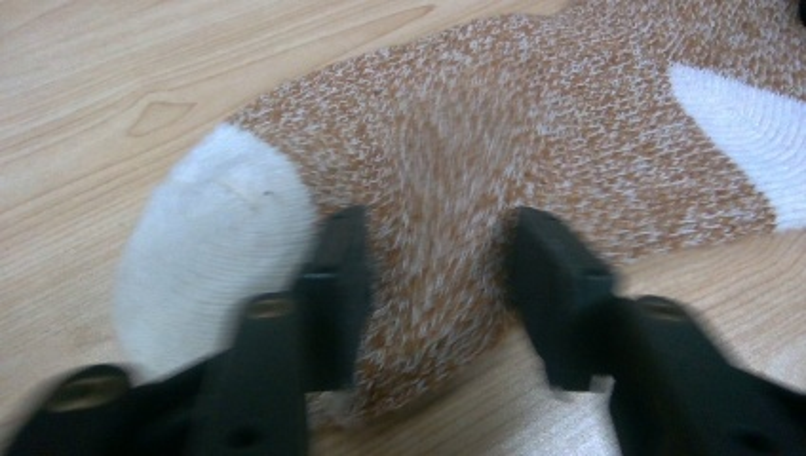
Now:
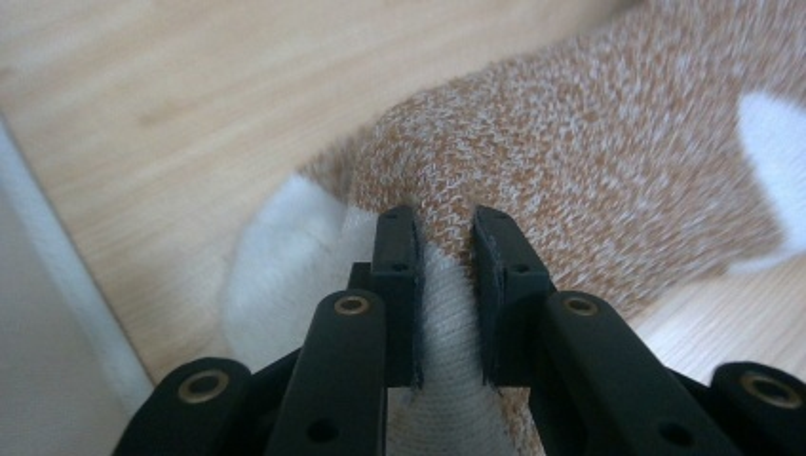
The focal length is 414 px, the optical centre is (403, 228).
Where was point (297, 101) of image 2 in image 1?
hidden
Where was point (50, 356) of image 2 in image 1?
out of view
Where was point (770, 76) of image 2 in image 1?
out of view
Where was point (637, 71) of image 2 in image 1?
out of view
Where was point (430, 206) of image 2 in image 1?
moved
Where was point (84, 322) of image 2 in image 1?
out of view
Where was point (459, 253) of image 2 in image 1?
moved
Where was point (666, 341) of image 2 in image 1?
out of view
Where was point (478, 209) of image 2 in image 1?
moved
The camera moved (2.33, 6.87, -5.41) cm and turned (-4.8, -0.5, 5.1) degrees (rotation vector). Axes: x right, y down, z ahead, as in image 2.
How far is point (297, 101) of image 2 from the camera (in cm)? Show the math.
In image 1: hidden, so can't triangulate
Estimated depth ~ 16.4 cm
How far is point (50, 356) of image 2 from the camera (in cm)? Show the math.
In image 1: out of view, so can't triangulate
Estimated depth ~ 13.2 cm
